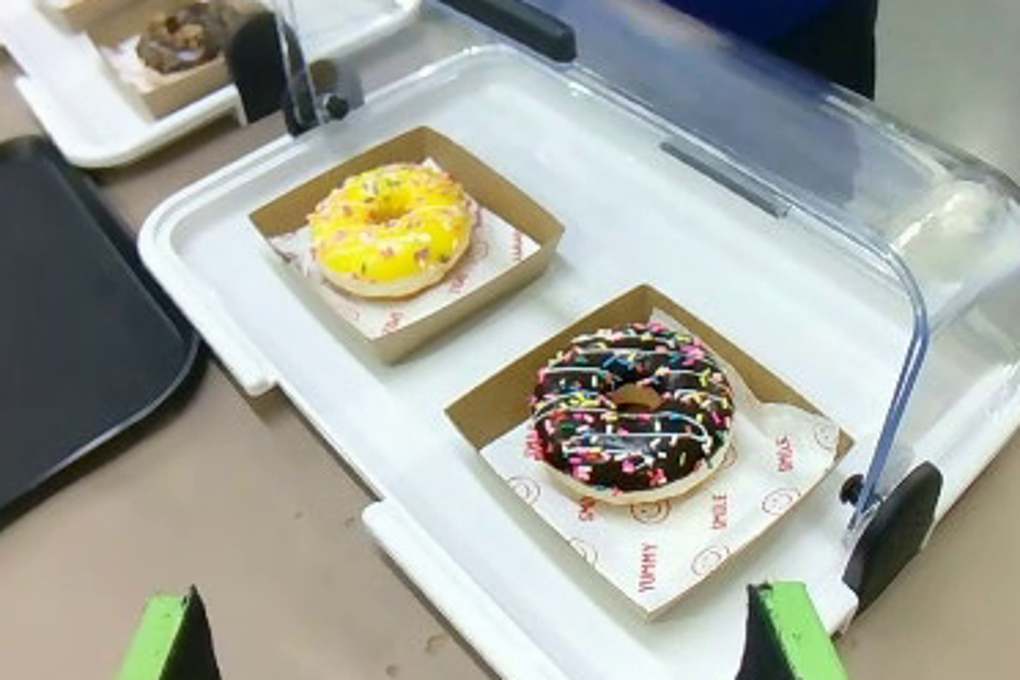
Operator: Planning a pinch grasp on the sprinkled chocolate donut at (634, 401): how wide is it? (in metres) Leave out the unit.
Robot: 0.090
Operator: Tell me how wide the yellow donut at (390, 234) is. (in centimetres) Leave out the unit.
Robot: 9.1
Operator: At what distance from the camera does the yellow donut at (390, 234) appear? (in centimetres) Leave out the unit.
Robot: 53.9
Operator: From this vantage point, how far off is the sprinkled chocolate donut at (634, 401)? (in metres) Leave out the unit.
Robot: 0.443
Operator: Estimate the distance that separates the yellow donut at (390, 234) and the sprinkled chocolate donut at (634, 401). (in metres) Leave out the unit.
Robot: 0.177
